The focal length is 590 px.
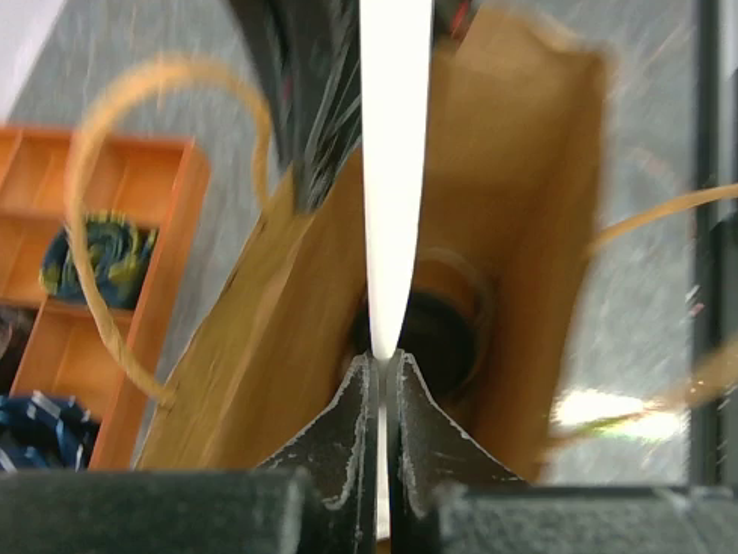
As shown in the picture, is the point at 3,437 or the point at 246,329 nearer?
the point at 246,329

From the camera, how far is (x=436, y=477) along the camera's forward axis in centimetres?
7.5

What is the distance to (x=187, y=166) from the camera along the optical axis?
1.797ft

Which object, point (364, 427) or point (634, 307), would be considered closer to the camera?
point (364, 427)

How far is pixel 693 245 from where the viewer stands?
1.690ft

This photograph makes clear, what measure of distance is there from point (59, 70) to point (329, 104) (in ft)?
1.979

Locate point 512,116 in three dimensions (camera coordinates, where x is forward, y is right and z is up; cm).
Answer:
(28.7, 7.0, 7.8)

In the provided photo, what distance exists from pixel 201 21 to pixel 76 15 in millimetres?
153

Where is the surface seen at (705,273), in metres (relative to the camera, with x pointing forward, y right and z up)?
(0.504, 0.294, 0.003)

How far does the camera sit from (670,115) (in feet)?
1.861

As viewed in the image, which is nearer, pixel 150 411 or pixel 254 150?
pixel 150 411

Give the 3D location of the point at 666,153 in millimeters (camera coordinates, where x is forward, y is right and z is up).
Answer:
(553, 283, 118)

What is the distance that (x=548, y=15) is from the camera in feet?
2.066

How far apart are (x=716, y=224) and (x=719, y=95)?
0.144 meters

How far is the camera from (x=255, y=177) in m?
0.589

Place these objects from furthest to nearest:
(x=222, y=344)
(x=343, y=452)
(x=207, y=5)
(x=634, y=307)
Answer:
(x=207, y=5) → (x=634, y=307) → (x=222, y=344) → (x=343, y=452)

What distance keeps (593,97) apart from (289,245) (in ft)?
0.450

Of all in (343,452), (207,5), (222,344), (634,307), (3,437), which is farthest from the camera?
(207,5)

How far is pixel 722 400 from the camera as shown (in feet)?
1.514

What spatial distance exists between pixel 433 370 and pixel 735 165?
0.365 metres

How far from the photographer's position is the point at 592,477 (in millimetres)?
451

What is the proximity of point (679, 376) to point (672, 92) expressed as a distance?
0.288 m

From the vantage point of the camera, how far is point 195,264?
55.9 centimetres
